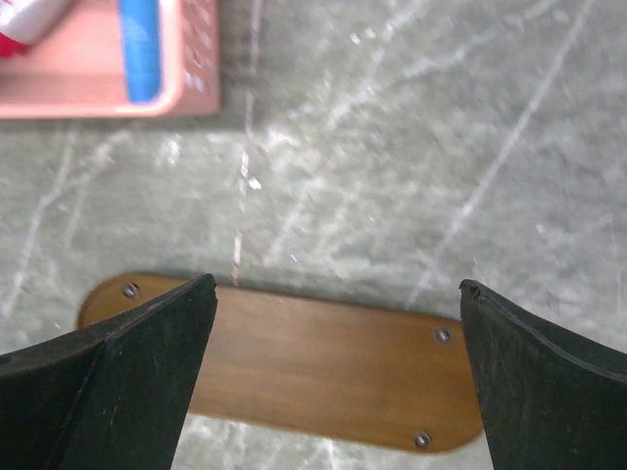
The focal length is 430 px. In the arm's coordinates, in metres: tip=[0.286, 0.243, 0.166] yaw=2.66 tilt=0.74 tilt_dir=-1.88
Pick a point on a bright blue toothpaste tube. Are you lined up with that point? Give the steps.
Bright blue toothpaste tube: at (136, 46)
Where the gripper would land if lowered straight down: (377, 228)
Offset right in the image: about -0.155 m
Offset up in the image: about 0.121 m
Image right, in the arm's axes = (cos(yaw), sin(yaw)) = (cos(2.66), sin(2.66)) = (-0.886, 0.463)
Image up, in the arm's axes = (-sin(yaw), cos(yaw)) = (-0.463, -0.886)
Move = offset right * image right + offset up * image up = -0.155 * (-0.886, 0.463) + 0.121 * (-0.463, -0.886) = (0.081, -0.179) m
Target = tip + move = (0.286, 0.243) + (0.081, -0.179) = (0.367, 0.064) m
Length of the move = sqrt(0.081^2 + (-0.179)^2) = 0.196 m
Lined up (within 0.02 m)? 0.196 >= 0.02, so no
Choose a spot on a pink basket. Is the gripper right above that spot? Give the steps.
Pink basket: at (64, 82)
Where the gripper would land if lowered straight down: (377, 228)
Offset right in the image: about -0.234 m
Offset up in the image: about 0.107 m
Image right, in the arm's axes = (cos(yaw), sin(yaw)) = (cos(2.66), sin(2.66)) = (-0.886, 0.463)
Image up, in the arm's axes = (-sin(yaw), cos(yaw)) = (-0.463, -0.886)
Move = offset right * image right + offset up * image up = -0.234 * (-0.886, 0.463) + 0.107 * (-0.463, -0.886) = (0.158, -0.203) m
Target = tip + move = (0.286, 0.243) + (0.158, -0.203) = (0.444, 0.040) m
Length of the move = sqrt(0.158^2 + (-0.203)^2) = 0.257 m
Lined up (within 0.02 m)? 0.257 >= 0.02, so no
